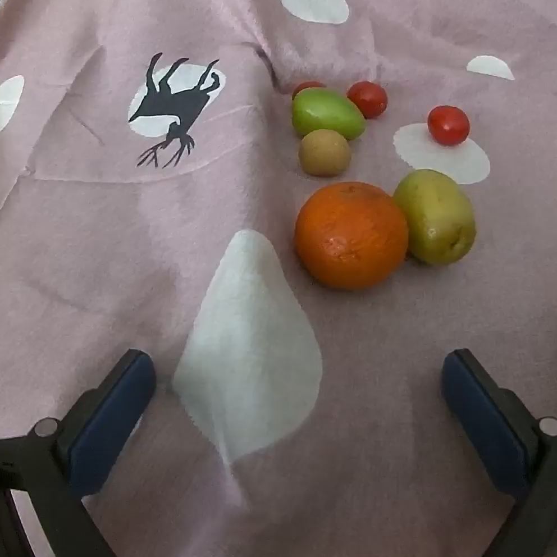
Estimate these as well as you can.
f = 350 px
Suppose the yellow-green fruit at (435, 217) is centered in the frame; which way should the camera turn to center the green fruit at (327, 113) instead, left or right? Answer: Left.
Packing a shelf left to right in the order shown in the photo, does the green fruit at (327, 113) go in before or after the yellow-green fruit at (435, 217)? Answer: Before.
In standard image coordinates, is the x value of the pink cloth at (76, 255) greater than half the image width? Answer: No.
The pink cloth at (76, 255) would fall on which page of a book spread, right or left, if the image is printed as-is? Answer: Left.
